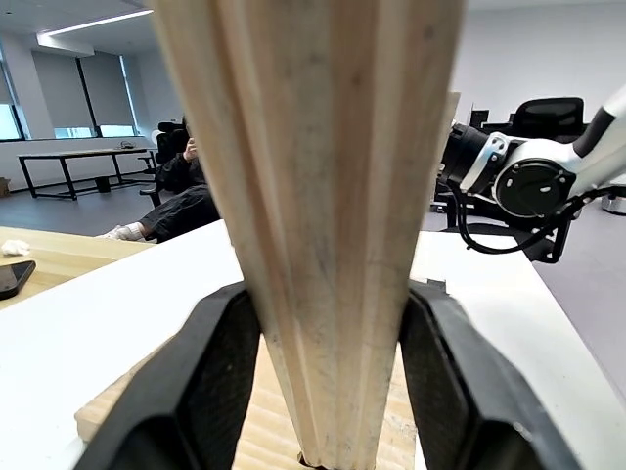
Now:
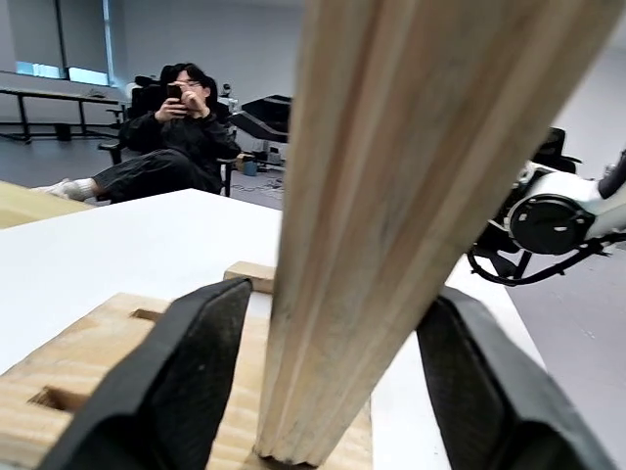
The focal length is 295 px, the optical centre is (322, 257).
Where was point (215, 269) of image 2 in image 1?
hidden
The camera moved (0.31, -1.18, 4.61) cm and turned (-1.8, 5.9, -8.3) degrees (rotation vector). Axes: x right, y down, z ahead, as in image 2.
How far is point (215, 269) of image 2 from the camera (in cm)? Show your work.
Match in image 1: hidden, so can't triangulate
Depth by eye ≈ 40.3 cm
